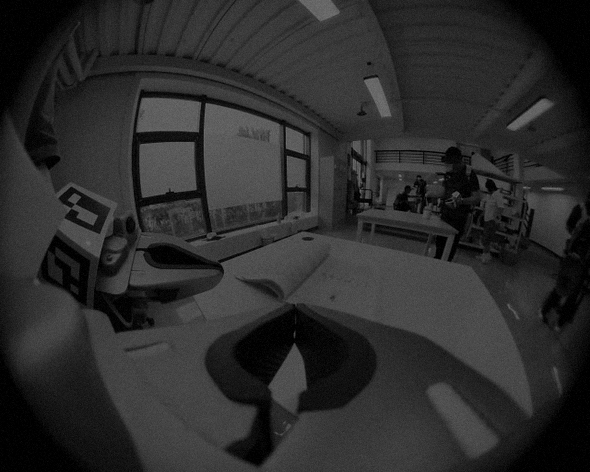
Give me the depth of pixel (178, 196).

5.2 ft.

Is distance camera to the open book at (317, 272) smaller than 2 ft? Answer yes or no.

yes

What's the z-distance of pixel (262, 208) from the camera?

Close to 9.1 ft.

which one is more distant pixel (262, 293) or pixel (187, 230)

I'd go with pixel (187, 230).

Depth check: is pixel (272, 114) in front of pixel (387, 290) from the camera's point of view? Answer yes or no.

no

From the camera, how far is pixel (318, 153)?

Maybe 10.5 ft.

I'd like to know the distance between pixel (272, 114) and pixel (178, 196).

I'd say 7.5 ft.

